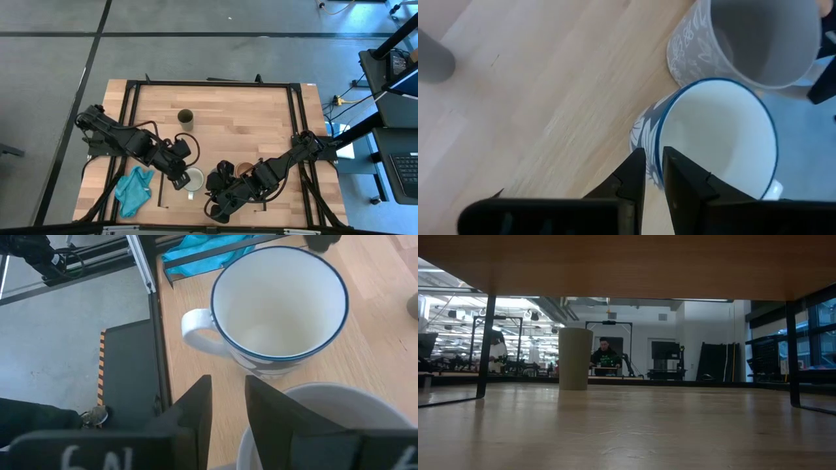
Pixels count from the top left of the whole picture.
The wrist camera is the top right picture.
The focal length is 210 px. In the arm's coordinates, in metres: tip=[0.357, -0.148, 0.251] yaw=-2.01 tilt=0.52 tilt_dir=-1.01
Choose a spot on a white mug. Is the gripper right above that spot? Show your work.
White mug: at (718, 144)
Spot straight below the gripper: (606, 147)
Error right in the picture ≈ 0.076 m
Error up in the picture ≈ 0.004 m
Picture right, in the arm's axes = (cos(yaw), sin(yaw)) = (cos(-2.01), sin(-2.01)) = (-0.425, -0.905)
Picture up, in the arm's axes = (-sin(yaw), cos(yaw)) = (0.905, -0.425)
Move = error right × picture right + error up × picture up = 0.076 × (-0.425, -0.905) + 0.004 × (0.905, -0.425) = (-0.029, -0.070) m
Target = tip + move = (0.357, -0.148) + (-0.029, -0.070) = (0.328, -0.218) m
Length of the move = √((-0.029)² + (-0.070)²) = 0.076 m
Lined up (within 0.02 m)? 0.076 ≥ 0.02, so no
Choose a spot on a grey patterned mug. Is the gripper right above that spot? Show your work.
Grey patterned mug: at (751, 39)
Spot straight below the gripper: (606, 147)
Error right in the picture ≈ 0.140 m
Error up in the picture ≈ 0.110 m
Picture right, in the arm's axes = (cos(yaw), sin(yaw)) = (cos(-2.01), sin(-2.01)) = (-0.425, -0.905)
Picture up, in the arm's axes = (-sin(yaw), cos(yaw)) = (0.905, -0.425)
Move = error right × picture right + error up × picture up = 0.140 × (-0.425, -0.905) + 0.110 × (0.905, -0.425) = (0.040, -0.173) m
Target = tip + move = (0.357, -0.148) + (0.040, -0.173) = (0.397, -0.321) m
Length of the move = √(0.040² + (-0.173)²) = 0.178 m
Lined up (within 0.02 m)? 0.178 ≥ 0.02, so no
